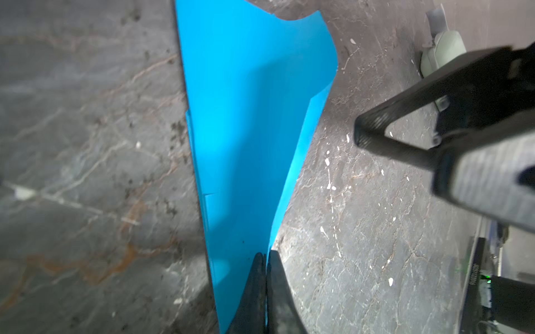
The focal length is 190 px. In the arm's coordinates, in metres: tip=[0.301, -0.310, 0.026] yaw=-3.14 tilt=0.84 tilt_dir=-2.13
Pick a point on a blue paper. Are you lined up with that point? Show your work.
Blue paper: at (249, 94)
Where the gripper would land if it went straight down: (253, 259)
Error right in the picture ≈ -0.011 m
Error up in the picture ≈ 0.086 m
Picture right, in the arm's axes = (cos(yaw), sin(yaw)) = (cos(-3.14), sin(-3.14)) = (-1.000, -0.002)
Picture up, in the arm's axes = (-sin(yaw), cos(yaw)) = (0.002, -1.000)
Move = error right × picture right + error up × picture up = -0.011 × (-1.000, -0.002) + 0.086 × (0.002, -1.000) = (0.011, -0.086) m
New position = tip + move = (0.301, -0.310) + (0.011, -0.086) = (0.312, -0.396) m
Length of the move = √(0.011² + (-0.086)²) = 0.087 m
Lined up (within 0.02 m)? 0.087 ≥ 0.02, so no
